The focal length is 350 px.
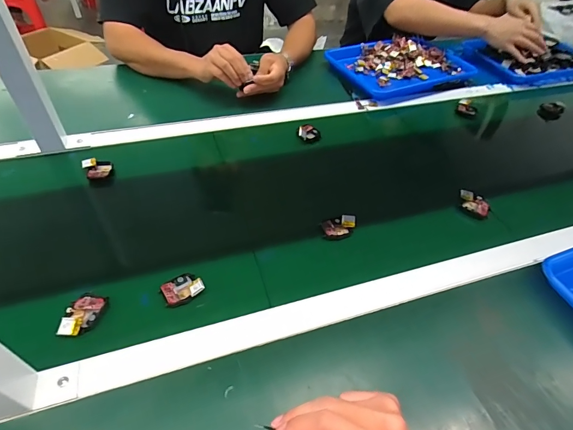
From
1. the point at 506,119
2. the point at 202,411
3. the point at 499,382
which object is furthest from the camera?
the point at 506,119

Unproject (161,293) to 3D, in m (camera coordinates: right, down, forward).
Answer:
(-0.157, 0.099, 0.446)

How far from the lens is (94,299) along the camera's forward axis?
0.43 metres

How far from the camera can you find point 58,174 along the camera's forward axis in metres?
0.65

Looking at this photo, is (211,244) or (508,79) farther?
(211,244)

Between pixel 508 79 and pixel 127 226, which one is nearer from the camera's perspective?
pixel 508 79

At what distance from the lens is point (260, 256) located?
1.637 feet

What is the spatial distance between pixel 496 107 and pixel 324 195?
1479 mm

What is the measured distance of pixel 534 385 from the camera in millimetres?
403

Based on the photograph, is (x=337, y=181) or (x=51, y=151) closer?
(x=51, y=151)

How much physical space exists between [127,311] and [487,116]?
240.9cm

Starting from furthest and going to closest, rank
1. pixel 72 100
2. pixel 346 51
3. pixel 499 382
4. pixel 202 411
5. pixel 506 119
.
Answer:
pixel 506 119, pixel 346 51, pixel 72 100, pixel 499 382, pixel 202 411

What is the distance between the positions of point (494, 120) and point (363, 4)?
1509mm

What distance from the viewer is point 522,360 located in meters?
0.42

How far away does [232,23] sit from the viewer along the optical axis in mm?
929

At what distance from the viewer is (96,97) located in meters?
0.85

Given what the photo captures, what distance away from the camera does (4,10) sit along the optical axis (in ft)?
1.56

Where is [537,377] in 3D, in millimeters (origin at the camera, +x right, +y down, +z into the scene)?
(290, 188, 409)

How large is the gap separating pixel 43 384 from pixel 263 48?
1.01 metres

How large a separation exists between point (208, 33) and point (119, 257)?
622 millimetres

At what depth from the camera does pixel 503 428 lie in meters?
0.37

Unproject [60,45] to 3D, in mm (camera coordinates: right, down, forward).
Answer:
(-1370, -1026, 2143)

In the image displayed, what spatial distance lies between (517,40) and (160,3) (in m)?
0.90
